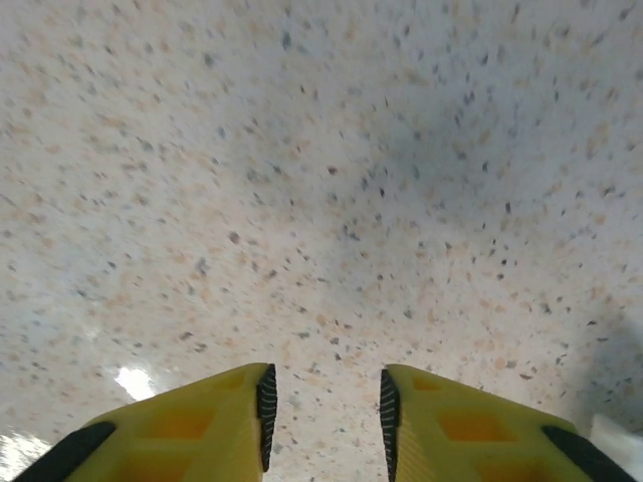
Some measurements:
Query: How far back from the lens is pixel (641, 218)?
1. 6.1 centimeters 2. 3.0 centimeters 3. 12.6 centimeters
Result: 3
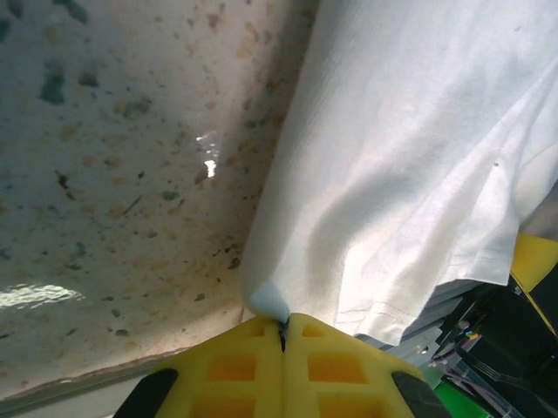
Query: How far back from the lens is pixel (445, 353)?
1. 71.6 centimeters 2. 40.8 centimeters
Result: 2
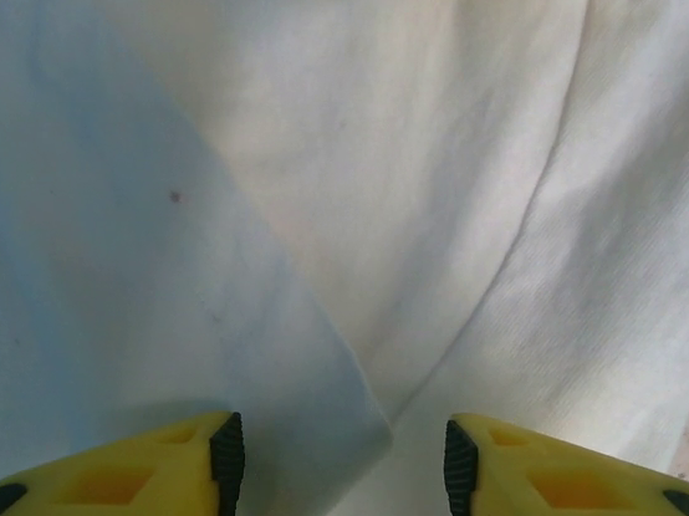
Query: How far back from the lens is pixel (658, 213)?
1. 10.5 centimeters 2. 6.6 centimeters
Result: 1
